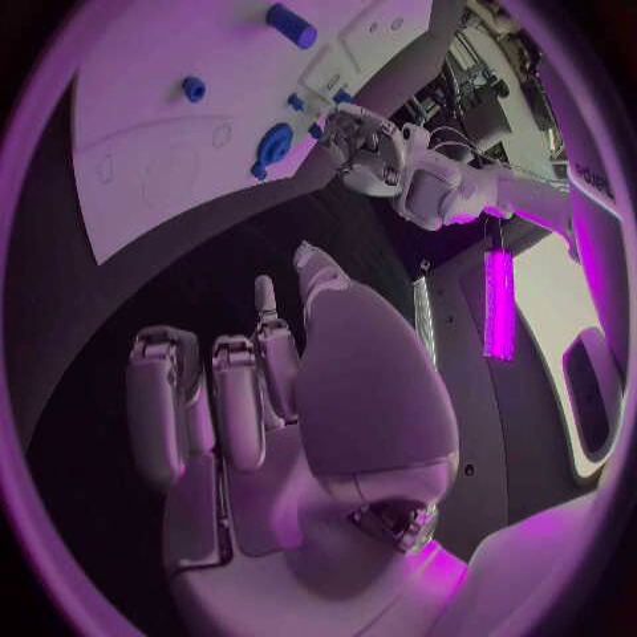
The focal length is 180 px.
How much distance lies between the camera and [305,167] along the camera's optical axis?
0.415 meters

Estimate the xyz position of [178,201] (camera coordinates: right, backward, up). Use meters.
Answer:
(-0.155, -0.153, 0.108)

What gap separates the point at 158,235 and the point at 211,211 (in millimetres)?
101

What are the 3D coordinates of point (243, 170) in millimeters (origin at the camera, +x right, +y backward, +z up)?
(-103, -216, 174)

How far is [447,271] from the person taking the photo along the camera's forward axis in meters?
2.210

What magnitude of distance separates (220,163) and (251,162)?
0.062 metres

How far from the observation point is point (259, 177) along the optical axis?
237mm

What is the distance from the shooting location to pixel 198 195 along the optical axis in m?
0.178

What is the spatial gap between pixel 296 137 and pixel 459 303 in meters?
2.462

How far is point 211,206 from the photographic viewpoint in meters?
0.239

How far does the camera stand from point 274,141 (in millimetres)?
195

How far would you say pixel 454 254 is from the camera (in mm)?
2248

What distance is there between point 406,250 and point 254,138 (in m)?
2.803

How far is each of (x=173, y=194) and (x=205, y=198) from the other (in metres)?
0.059

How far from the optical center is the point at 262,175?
236mm

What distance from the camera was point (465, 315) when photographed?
5.555 feet

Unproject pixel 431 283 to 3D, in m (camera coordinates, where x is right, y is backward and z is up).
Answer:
(1.800, -2.360, 0.434)

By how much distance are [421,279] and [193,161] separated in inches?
120.53
